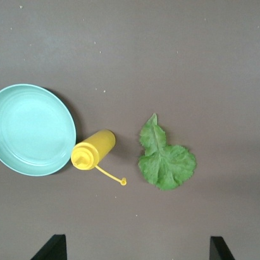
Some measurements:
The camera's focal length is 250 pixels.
Q1. How far should the end effector advance along its axis to be level with the lettuce at pixel column 164, row 159, in cm? Reply in plain English.
A1. The lettuce at pixel column 164, row 159 is 37.2 centimetres ahead.

Q2. In which direction and by how much should the end effector translate sideways to align with the lettuce at pixel column 164, row 159, in cm? Reply in plain English.
A2. It comes to 3.2 centimetres to the right.

